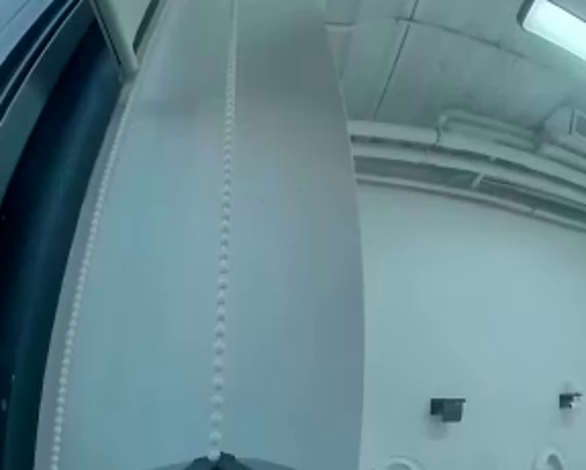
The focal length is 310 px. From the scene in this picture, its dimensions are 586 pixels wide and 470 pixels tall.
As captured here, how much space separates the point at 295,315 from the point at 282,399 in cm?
5.5

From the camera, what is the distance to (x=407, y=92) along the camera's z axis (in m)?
1.939

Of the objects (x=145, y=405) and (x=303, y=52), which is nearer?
(x=145, y=405)

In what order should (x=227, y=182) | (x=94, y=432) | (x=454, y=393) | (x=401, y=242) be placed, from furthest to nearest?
1. (x=401, y=242)
2. (x=454, y=393)
3. (x=227, y=182)
4. (x=94, y=432)

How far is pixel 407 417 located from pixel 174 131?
182.3cm

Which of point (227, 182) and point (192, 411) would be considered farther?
point (227, 182)

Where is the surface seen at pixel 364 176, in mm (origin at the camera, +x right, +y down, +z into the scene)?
(459, -375, 2086)

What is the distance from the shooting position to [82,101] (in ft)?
0.797

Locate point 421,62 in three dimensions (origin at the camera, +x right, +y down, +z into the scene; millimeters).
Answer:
(749, -983, 1751)

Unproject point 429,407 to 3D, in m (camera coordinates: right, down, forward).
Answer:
(0.826, 0.917, 1.582)

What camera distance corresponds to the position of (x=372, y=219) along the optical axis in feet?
6.704

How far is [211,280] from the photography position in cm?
20.9

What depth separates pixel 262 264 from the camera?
21.6 cm

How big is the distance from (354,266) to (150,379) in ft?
0.528

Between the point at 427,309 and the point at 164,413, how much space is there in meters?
1.939

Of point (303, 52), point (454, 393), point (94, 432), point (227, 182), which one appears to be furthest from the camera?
point (454, 393)

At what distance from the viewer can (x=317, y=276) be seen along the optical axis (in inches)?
8.49

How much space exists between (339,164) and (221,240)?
116 millimetres

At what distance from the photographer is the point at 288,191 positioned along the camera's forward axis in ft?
0.813

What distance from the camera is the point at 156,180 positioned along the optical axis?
0.246 m

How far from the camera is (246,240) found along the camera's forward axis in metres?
0.224

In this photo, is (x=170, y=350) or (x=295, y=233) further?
(x=295, y=233)

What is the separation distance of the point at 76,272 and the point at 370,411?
5.581 feet
